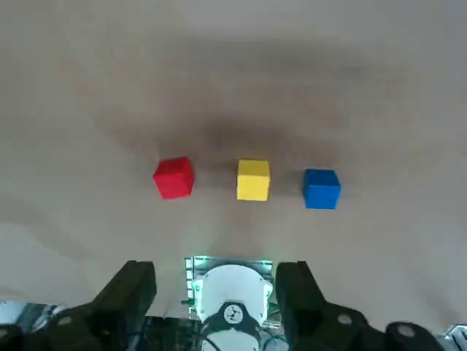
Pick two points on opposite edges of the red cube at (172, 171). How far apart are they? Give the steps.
Physical size ≈ 6.8 cm
Opposite edges: (171, 158), (176, 197)
Size in pixels = √((176 − 171)² + (197 − 158)²) = 39 px
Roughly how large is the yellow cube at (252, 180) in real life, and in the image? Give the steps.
Physical size ≈ 6.6 cm
Opposite edges: (252, 199), (254, 160)
Size in pixels = √((254 − 252)² + (199 − 160)²) = 39 px
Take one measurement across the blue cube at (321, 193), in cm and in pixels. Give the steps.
Physical size ≈ 6.6 cm
Opposite edges: (321, 170), (321, 208)
Size in pixels = 208 − 170 = 38 px
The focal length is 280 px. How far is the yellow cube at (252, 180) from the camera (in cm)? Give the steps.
Distance from the camera = focal length × physical size ÷ size in pixels = 280 × 6.6 ÷ 39 = 47.4 cm
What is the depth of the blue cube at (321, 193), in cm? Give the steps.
Distance from the camera = focal length × physical size ÷ size in pixels = 280 × 6.6 ÷ 38 = 48.6 cm
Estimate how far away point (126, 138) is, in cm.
46.2
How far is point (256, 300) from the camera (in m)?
0.58
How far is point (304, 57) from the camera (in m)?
0.38
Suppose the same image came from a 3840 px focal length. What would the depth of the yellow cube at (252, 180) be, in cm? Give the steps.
Distance from the camera = focal length × physical size ÷ size in pixels = 3840 × 6.6 ÷ 39 = 649.8 cm
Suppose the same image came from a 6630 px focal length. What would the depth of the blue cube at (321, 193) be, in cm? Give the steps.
Distance from the camera = focal length × physical size ÷ size in pixels = 6630 × 6.6 ÷ 38 = 1151.5 cm
